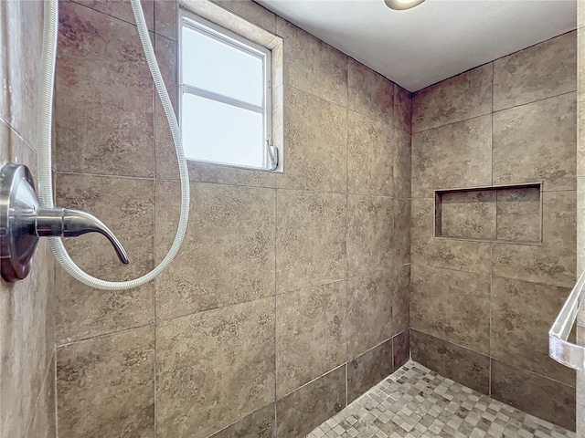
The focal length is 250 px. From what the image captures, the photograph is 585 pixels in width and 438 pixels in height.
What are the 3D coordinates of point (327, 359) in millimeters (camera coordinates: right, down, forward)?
(200, 804, 1445)

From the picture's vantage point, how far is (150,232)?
35.8 inches

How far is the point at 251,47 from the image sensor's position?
127 cm

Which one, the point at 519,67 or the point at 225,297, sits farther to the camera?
the point at 519,67

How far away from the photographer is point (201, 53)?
3.73ft

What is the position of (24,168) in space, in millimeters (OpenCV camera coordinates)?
(-413, -78, 390)

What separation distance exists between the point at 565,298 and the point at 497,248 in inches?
15.0

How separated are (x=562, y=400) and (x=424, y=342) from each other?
2.35 feet

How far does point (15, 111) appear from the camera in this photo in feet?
1.32

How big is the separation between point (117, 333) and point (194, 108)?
0.92 m

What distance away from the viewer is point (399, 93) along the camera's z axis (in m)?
1.91

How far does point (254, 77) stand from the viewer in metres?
1.31

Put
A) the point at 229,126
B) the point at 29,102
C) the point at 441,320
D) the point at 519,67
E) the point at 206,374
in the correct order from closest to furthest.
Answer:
the point at 29,102
the point at 206,374
the point at 229,126
the point at 519,67
the point at 441,320

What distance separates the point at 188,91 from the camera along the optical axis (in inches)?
42.7

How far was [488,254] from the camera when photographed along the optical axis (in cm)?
164

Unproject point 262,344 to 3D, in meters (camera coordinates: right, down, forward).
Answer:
(-0.14, 0.59, 1.20)

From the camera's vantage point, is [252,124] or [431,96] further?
[431,96]

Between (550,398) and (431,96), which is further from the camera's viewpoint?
(431,96)

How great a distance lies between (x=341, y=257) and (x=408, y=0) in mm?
1277

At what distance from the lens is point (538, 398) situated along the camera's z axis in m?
1.44

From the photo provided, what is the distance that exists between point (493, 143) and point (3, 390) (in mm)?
2205

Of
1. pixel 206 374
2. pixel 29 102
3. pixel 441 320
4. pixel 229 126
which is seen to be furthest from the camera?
pixel 441 320

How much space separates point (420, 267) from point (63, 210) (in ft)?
6.86
